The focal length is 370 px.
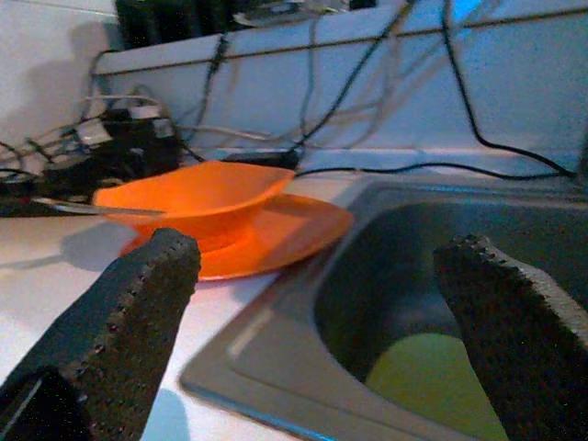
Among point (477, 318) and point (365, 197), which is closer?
point (477, 318)

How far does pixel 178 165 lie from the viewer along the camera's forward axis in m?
0.742

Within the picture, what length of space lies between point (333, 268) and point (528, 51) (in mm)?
364

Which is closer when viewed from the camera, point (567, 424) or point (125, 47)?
point (567, 424)

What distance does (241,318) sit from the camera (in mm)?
266

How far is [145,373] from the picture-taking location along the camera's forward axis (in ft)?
0.230

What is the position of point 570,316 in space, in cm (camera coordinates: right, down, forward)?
(4.7, 1.7, 6.2)

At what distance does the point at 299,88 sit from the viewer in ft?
1.931

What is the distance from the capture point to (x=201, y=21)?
70.1cm

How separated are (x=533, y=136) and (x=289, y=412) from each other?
47.7 cm

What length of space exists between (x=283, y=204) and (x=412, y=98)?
0.809 ft

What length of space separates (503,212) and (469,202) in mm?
41

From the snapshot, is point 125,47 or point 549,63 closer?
point 549,63

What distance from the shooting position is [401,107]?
0.538m

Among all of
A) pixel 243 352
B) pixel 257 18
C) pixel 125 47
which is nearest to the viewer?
pixel 243 352

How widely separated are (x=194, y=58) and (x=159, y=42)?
14.0 cm

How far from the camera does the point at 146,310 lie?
7.0cm

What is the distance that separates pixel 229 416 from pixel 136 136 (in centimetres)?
60.4

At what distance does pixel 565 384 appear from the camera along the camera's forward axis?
6.1 cm

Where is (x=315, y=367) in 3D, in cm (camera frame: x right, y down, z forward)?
(1.3, 8.9, 21.8)

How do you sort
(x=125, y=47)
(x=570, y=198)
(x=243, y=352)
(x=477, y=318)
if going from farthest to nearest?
1. (x=125, y=47)
2. (x=570, y=198)
3. (x=243, y=352)
4. (x=477, y=318)

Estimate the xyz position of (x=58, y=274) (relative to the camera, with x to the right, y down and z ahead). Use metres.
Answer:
(-0.233, 0.056, 0.365)

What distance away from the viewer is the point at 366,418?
0.182 metres
